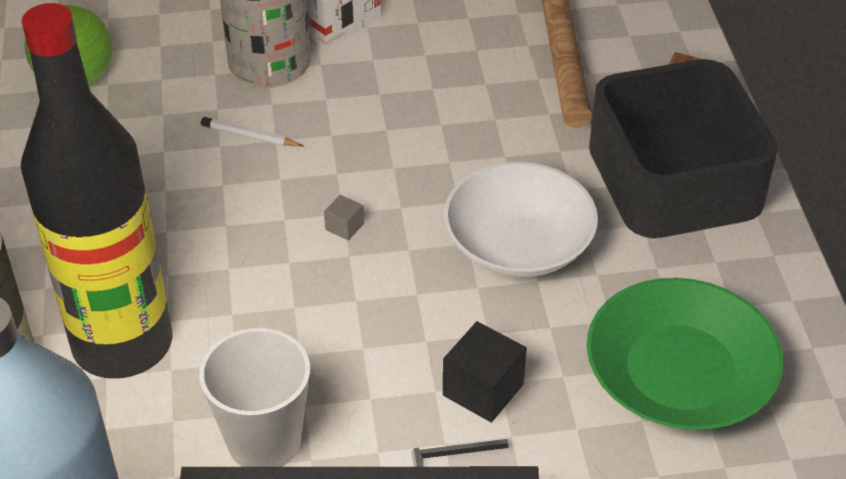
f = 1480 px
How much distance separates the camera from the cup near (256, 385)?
Around 40.8 in
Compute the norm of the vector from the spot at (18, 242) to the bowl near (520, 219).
Around 15.8 in
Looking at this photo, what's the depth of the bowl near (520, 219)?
Around 46.6 in
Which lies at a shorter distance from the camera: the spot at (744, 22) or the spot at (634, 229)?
The spot at (634, 229)
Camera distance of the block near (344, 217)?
Around 45.7 in
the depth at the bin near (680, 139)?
Around 49.2 in
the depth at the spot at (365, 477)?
Around 38.4 in
